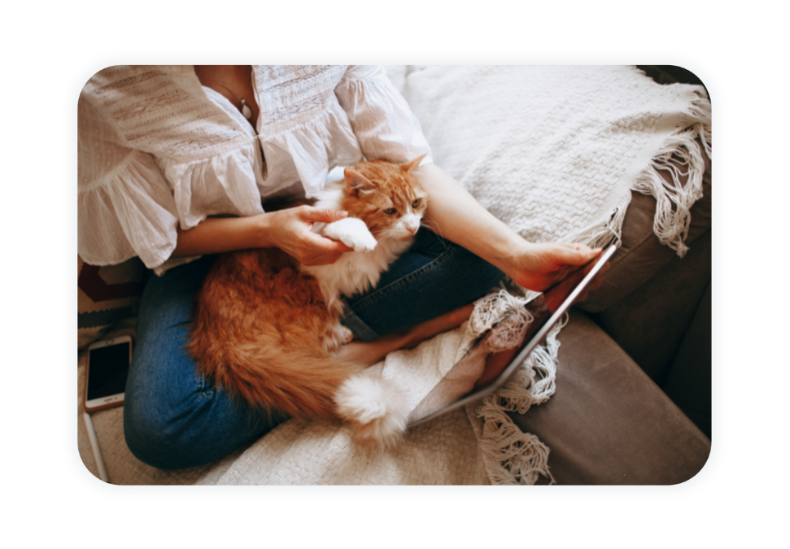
The white smartphone length? 13.5 centimeters
I'd like to know the width of the white smartphone. 7.1 centimeters
